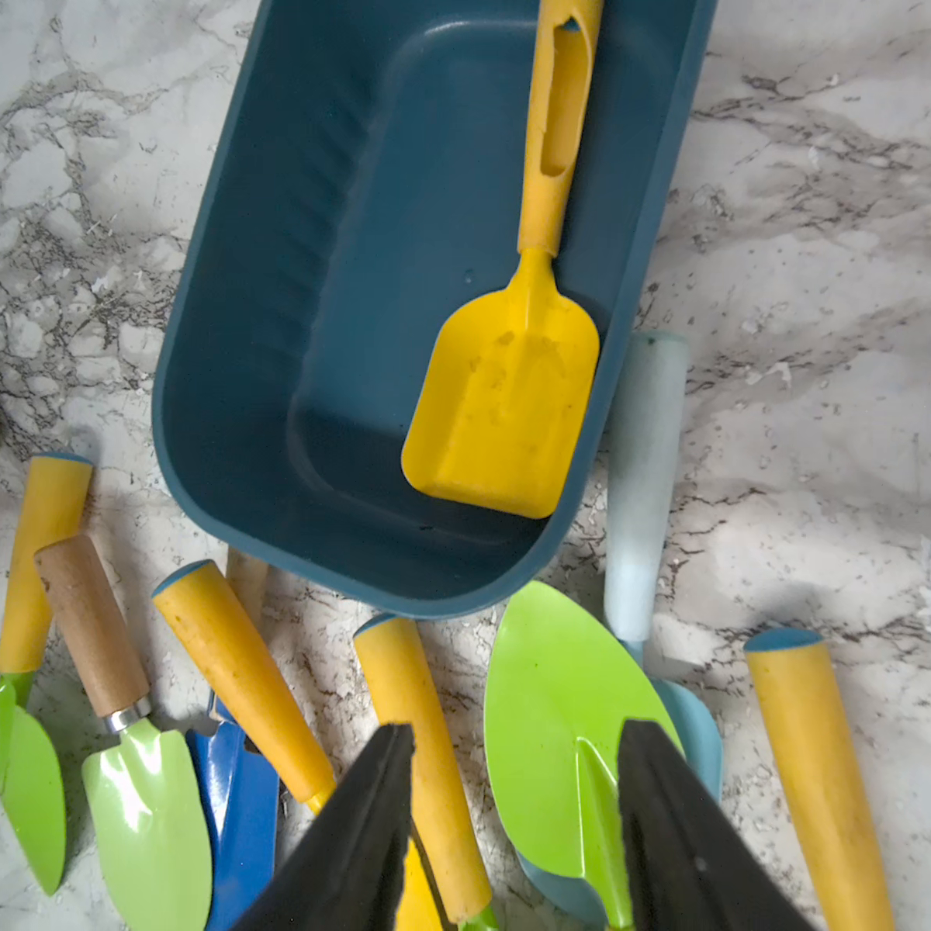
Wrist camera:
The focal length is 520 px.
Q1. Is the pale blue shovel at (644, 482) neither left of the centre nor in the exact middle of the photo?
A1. yes

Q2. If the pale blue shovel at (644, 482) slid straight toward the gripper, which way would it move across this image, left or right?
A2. left

